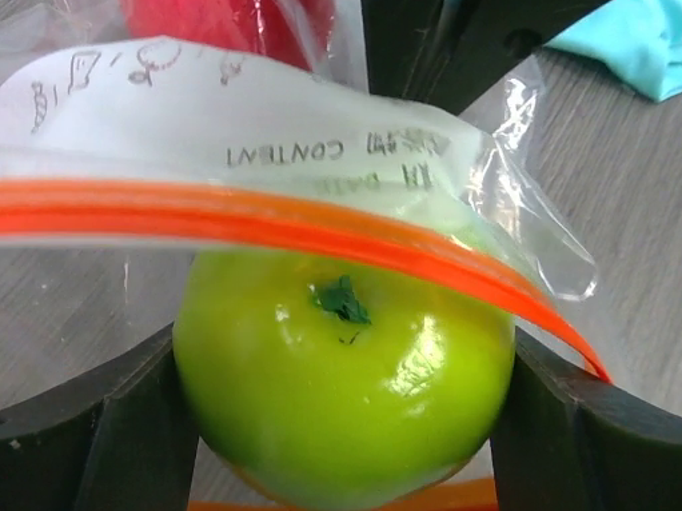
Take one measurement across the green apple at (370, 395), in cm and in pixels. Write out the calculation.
Physical size: about 6.5 cm
Endpoints: (174, 347), (491, 426)
Size in pixels = sqrt((491 - 174)^2 + (426 - 347)^2) = 327 px
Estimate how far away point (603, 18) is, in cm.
25.2
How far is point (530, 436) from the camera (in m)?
0.101
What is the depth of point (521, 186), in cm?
23.3
